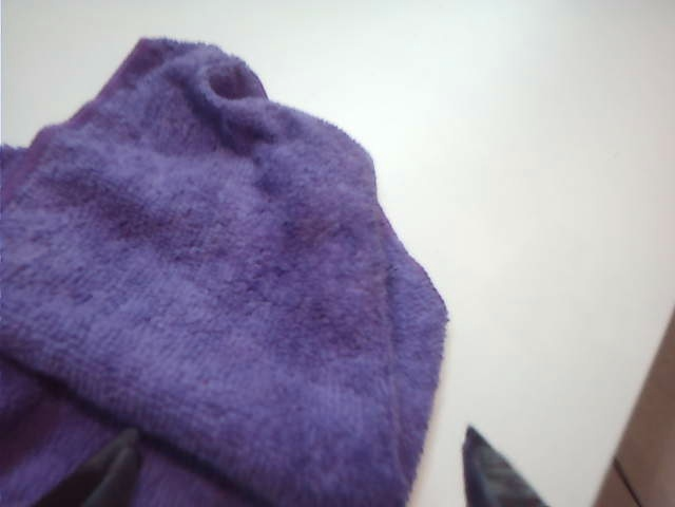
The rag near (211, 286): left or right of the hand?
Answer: left
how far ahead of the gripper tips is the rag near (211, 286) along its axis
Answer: 0.068 m
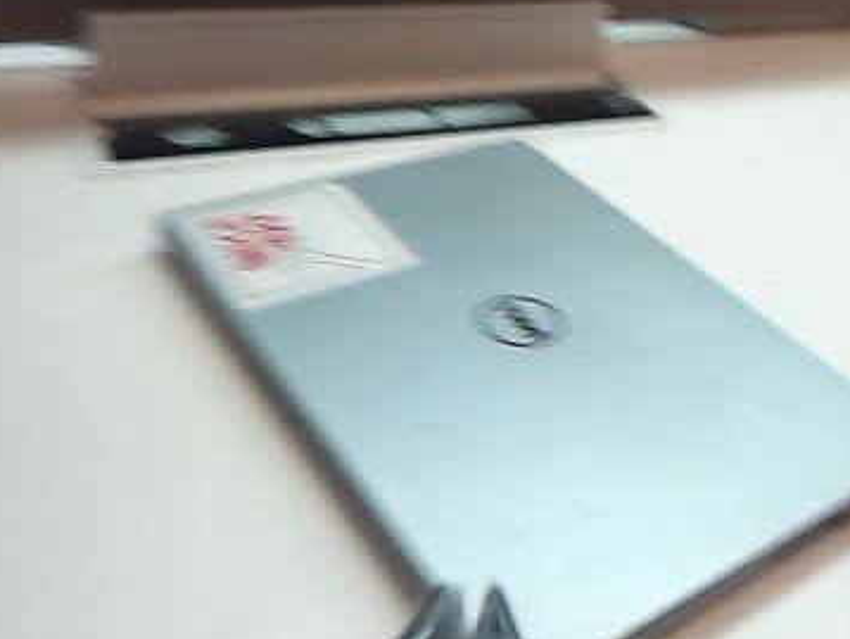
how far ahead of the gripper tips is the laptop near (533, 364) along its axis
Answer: 0.326 m
